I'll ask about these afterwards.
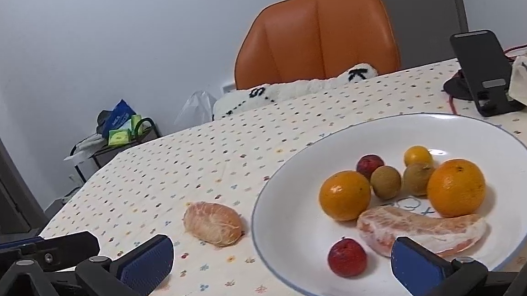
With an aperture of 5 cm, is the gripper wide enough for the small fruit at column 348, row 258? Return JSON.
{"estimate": true}
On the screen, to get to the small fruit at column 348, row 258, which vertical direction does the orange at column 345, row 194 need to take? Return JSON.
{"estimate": "down"}
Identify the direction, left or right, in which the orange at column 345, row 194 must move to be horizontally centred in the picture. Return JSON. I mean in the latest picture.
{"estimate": "left"}
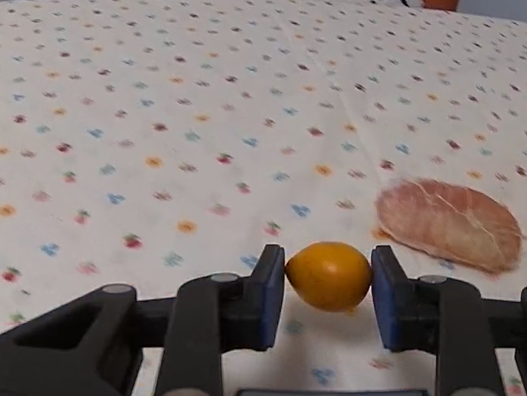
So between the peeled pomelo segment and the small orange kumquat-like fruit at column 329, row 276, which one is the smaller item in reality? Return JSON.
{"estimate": "small orange kumquat-like fruit"}
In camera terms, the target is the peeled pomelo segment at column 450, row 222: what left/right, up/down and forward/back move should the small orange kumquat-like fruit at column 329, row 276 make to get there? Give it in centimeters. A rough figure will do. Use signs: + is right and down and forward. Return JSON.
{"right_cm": 5, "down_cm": 0, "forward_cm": 7}
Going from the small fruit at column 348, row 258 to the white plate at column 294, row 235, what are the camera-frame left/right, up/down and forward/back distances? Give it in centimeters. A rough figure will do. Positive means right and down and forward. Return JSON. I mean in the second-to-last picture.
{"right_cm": -3, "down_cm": 0, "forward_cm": 5}
